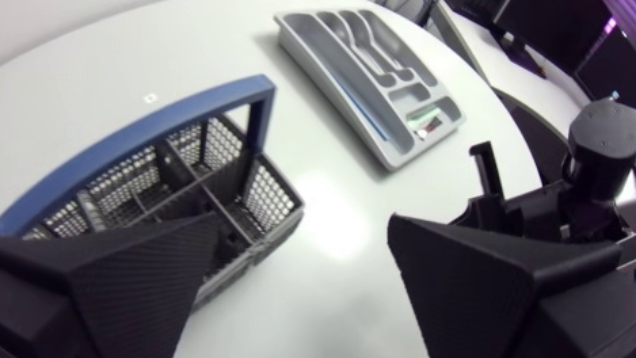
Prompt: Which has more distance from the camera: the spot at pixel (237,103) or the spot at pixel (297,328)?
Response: the spot at pixel (297,328)

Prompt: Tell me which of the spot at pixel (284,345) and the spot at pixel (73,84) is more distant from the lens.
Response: the spot at pixel (73,84)

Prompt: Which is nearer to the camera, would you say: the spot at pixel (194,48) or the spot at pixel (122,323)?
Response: the spot at pixel (122,323)

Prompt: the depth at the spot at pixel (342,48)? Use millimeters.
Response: around 527mm

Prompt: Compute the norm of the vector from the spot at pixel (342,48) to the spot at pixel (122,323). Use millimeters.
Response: around 555mm

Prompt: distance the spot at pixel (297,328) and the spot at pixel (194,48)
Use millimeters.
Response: around 473mm

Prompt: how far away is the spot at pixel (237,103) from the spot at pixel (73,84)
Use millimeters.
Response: around 385mm

